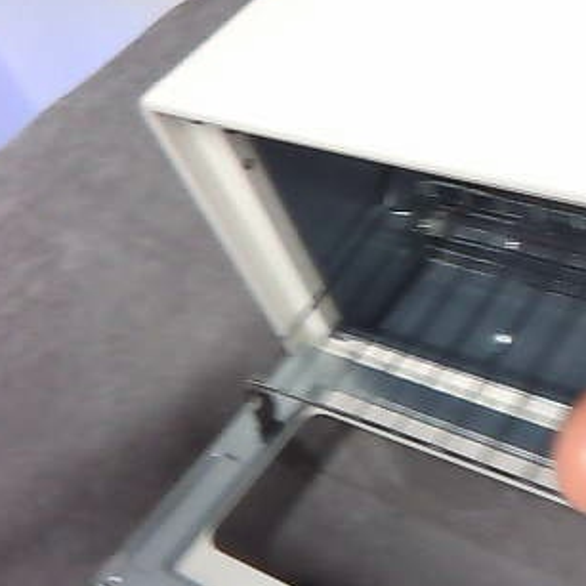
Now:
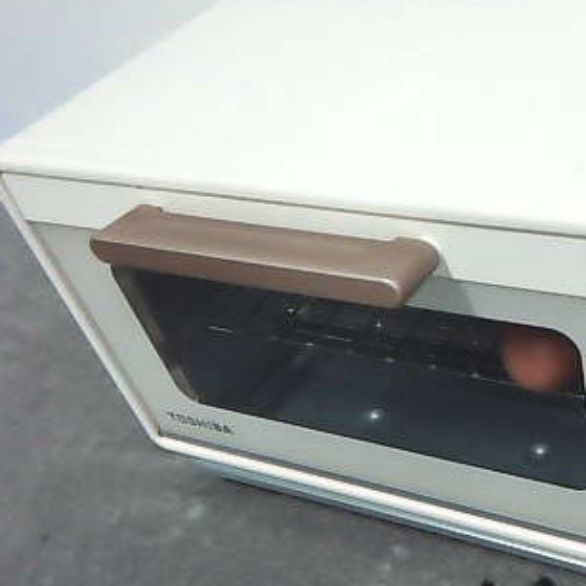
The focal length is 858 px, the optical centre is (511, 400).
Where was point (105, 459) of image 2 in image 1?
[247, 367]
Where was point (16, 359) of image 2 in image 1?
[156, 258]
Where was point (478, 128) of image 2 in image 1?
out of view
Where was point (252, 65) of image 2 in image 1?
out of view
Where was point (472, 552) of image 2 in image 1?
out of view
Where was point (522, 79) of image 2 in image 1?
out of view
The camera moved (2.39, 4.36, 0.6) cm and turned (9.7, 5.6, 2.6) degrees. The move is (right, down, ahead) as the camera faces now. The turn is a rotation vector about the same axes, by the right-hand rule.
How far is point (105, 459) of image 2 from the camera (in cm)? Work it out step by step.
Match in image 1: (247, 367)
Lens distortion: small
Corrected for the turn = (247, 367) rotated by (-9.7, -5.6, -2.6) degrees = (151, 529)
Parallax in y = 529 − 459 = 70 px
Pixels from centre = 529 − 400 = 129 px
Depth = (focal length × move down − pixels from centre × move ahead) / parallax = (858 × 4.36 − 129 × 0.6) / 70 = (3740.88 − 77.4) / 70 = 3663.48 / 70 = 52.3 cm
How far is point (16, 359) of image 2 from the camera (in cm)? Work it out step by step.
Match in image 1: (156, 258)
Lens distortion: small
Corrected for the turn = (156, 258) rotated by (-9.7, -5.6, -2.6) degrees = (55, 420)
Parallax in y = 420 − 359 = 61 px
Pixels from centre = 420 − 400 = 20 px
Depth = (focal length × move down − pixels from centre × move ahead) / parallax = (858 × 4.36 − 20 × 0.6) / 61 = (3740.88 − 12) / 61 = 3728.88 / 61 = 61.1 cm
